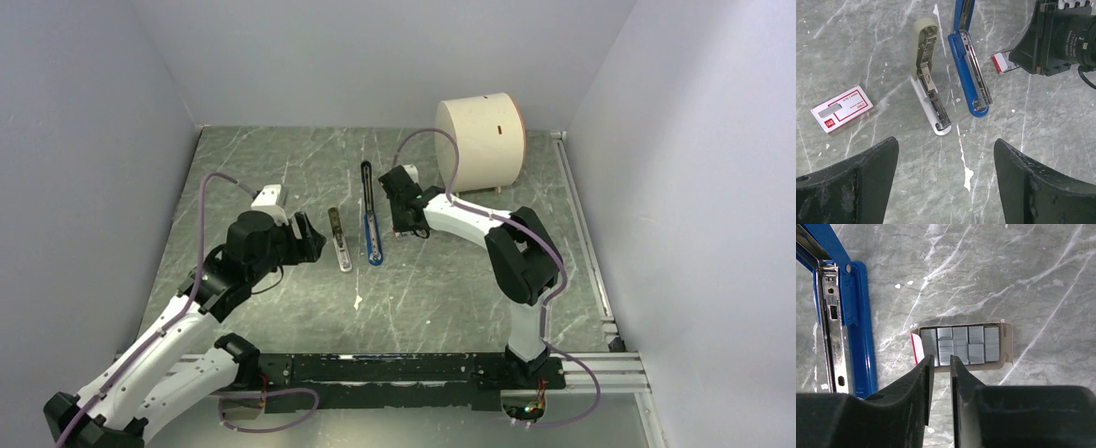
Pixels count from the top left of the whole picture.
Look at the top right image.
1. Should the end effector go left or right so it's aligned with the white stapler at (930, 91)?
The white stapler at (930, 91) lies to the gripper's left.
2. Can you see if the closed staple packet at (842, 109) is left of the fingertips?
Yes
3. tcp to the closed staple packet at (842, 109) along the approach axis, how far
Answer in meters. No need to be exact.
In the pointing direction, the distance still to close between the jaws and the closed staple packet at (842, 109) is 0.10 m.
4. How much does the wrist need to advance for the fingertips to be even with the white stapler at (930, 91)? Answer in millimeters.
Counting only the direction the gripper points, the white stapler at (930, 91) is ahead of the jaw tips by 148 mm.
